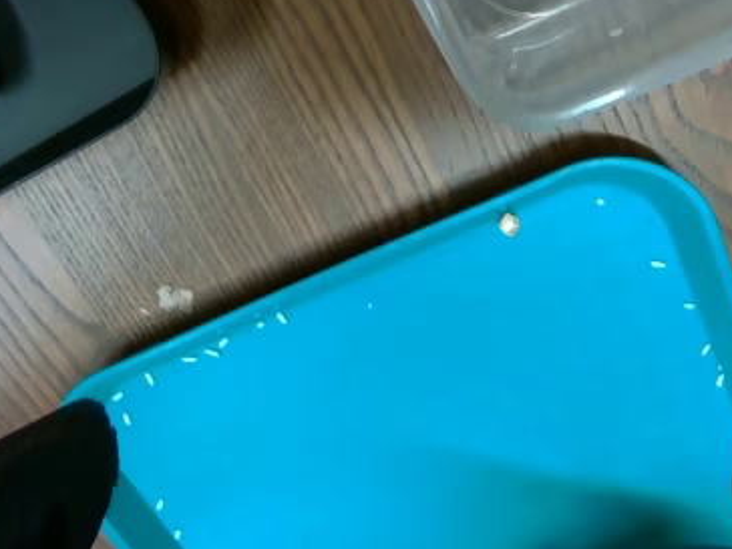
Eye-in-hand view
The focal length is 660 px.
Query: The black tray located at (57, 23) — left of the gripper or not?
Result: yes
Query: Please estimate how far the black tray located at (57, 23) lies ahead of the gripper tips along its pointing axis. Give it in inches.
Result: 6.8
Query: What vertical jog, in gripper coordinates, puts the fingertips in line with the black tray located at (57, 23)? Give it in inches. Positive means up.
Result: 1.1
